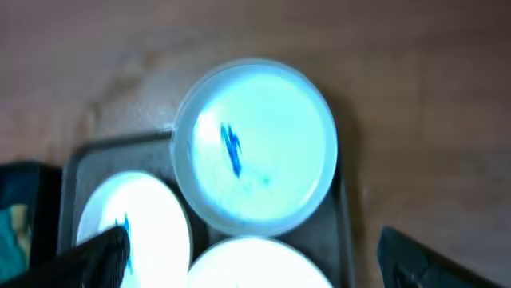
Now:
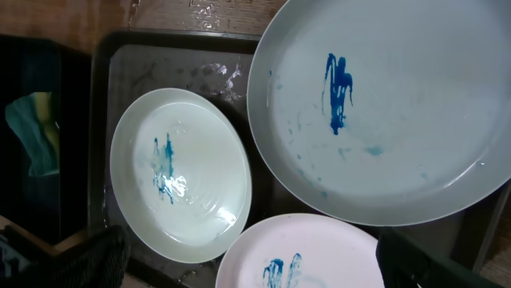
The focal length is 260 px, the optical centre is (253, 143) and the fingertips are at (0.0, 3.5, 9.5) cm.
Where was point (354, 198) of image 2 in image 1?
[263, 218]
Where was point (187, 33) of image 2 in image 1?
[134, 135]
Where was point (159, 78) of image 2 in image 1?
[116, 170]
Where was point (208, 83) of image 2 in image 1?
[152, 166]
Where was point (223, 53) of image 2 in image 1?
[160, 143]
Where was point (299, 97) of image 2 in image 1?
[209, 157]
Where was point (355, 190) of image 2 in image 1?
[263, 213]
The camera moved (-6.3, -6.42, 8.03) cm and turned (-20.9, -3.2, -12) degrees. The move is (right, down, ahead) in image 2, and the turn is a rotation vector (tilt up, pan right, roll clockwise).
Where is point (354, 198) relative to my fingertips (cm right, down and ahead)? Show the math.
Match in image 1: (263, 218)
Lens distortion: small
With the camera's turn undone = (263, 218) rotated by (20.9, 3.2, 12) degrees = (271, 124)
Disparity in x = 271 - 354 = -83 px
Pixels from centre = 271 - 253 = 18 px
Depth = (focal length * move right - pixels from centre * move ahead) / disparity = (260 * (-6.3) - 18 * 8.03) / (-83) = (-1638 - 144.54) / (-83) = -1782.54 / (-83) = 21.5 cm
Right of the camera = (x - centre x) * depth / focal length = (354 - 253) * 21.5 / 260 = 8.4 cm
Down from the camera = (y - centre y) * depth / focal length = (198 - 143) * 21.5 / 260 = 4.5 cm
From the fingertips = (right, down, depth) - fingertips = (8.4, 4.5, 21.5) - (0.0, 3.5, 9.5) = (8.4, 1.0, 12.0) cm
Would closing now pinch that exact spot? no
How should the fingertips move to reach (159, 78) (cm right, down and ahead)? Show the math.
Match in image 1: (116, 170)
Lens distortion: small
With the camera's turn undone = (116, 170) rotated by (20.9, 3.2, 12) degrees = (135, 46)
Disparity in y = 46 - 78 = -32 px
Pixels from centre = 46 - 143 = -97 px
Depth = (focal length * move down - pixels from centre * move ahead) / disparity = (260 * (-6.42) - (-97) * 8.03) / (-32) = (-1669.2 - (-778.91)) / (-32) = -890.29 / (-32) = 27.8 cm
Right of the camera = (x - centre x) * depth / focal length = (159 - 253) * 27.8 / 260 = -10.1 cm
Down from the camera = (y - centre y) * depth / focal length = (78 - 143) * 27.8 / 260 = -7.0 cm
From the fingertips = (right, down, depth) - fingertips = (-10.1, -7.0, 27.8) - (0.0, 3.5, 9.5) = (-10.1, -10.5, 18.3) cm
Would closing now pinch that exact spot? no
